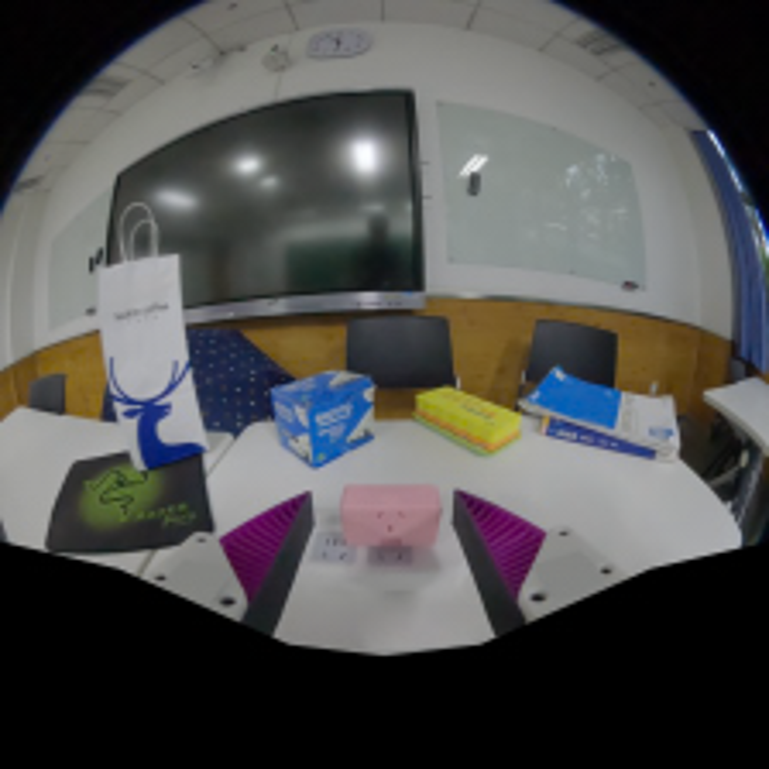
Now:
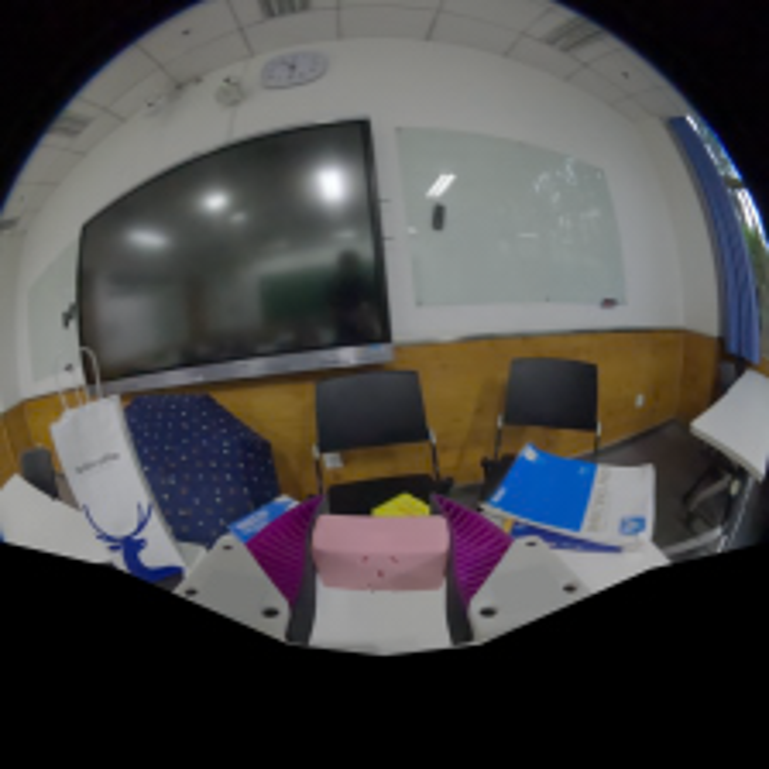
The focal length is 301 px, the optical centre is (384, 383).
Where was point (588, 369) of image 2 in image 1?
[609, 337]
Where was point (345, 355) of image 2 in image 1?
[377, 298]
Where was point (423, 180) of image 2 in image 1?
[461, 149]
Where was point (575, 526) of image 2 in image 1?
[608, 425]
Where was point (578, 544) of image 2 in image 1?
[613, 442]
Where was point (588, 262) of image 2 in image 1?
[612, 244]
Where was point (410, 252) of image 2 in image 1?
[446, 211]
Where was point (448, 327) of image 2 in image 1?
[477, 286]
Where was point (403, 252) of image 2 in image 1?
[439, 211]
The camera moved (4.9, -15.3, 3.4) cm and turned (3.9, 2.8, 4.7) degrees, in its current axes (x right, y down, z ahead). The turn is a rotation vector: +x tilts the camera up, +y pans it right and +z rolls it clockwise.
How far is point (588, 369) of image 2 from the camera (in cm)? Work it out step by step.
Match in image 1: (609, 337)
Lens distortion: too large to triangulate
Depth: about 107.6 cm
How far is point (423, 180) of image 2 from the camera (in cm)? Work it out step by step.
Match in image 1: (461, 149)
Lens distortion: too large to triangulate
Depth: about 117.2 cm
